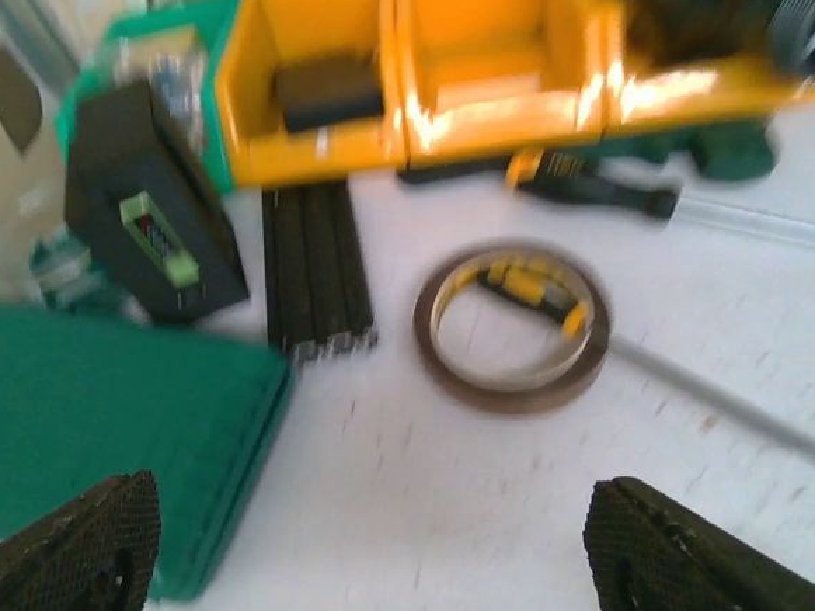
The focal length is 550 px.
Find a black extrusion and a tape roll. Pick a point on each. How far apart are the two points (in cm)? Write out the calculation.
Black extrusion: pixel (317, 292), depth ≈ 31.9 cm
Tape roll: pixel (570, 377), depth ≈ 25.7 cm
Gap in the image plane ≈ 13.2 cm
Depth gap = 31.9 - 25.7 = 6.2 cm
Distance = √(gap in the image plane² + depth gap²) = √(13.2² + 6.2²) = 14.6 cm
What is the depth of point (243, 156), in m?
0.369
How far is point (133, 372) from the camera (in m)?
0.273
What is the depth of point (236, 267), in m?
0.342
